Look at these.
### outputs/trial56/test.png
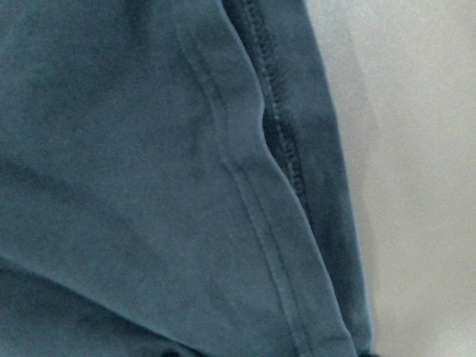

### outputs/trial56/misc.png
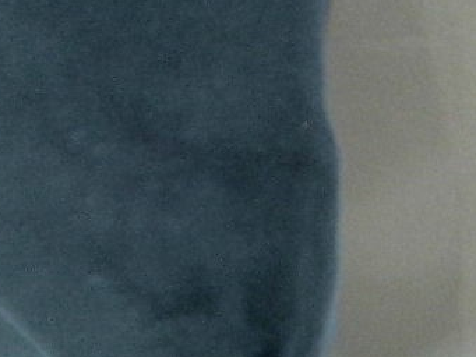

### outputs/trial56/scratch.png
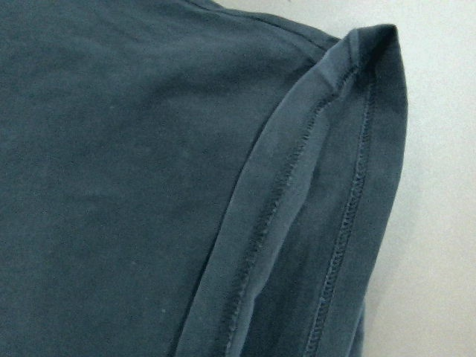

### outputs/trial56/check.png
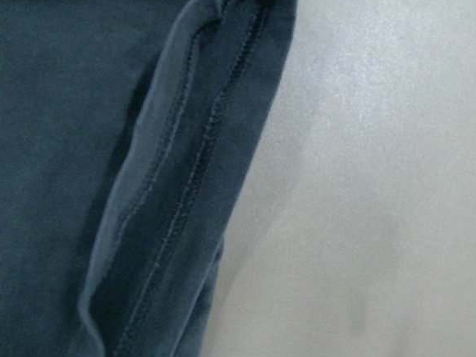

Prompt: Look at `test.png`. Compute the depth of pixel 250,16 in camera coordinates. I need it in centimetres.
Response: It's 12 centimeters away.

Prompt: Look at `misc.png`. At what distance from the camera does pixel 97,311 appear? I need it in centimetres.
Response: Around 15 centimeters.

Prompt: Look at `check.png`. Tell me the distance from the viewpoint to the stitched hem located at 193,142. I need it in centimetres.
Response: That's 15 centimeters.

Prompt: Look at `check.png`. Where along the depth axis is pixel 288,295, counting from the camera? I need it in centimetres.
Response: Somewhere near 17 centimeters.

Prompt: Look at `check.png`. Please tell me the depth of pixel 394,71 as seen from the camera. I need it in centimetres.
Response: 18 centimeters or so.

